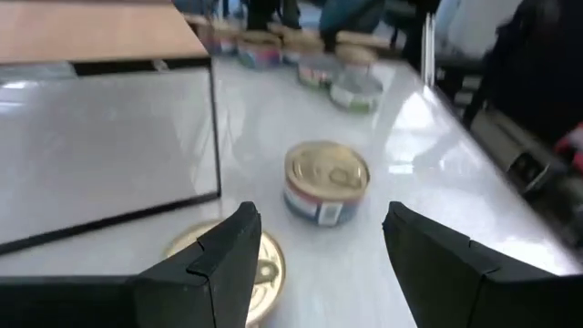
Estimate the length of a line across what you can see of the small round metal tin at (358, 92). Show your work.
True size ≈ 8.6 cm
Edges: (331, 85), (380, 98)
Size in pixels = √((380 − 331)² + (98 − 85)²) = 51 px
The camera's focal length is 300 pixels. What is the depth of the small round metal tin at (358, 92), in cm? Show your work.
Distance from the camera = focal length × true size / size in pixels = 300 × 8.6 / 51 = 50.6 cm
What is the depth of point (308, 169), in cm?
29.0
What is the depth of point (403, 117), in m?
0.496
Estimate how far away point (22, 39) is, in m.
0.183
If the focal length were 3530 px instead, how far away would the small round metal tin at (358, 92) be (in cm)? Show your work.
Distance from the camera = focal length × true size / size in pixels = 3530 × 8.6 / 51 = 595.3 cm
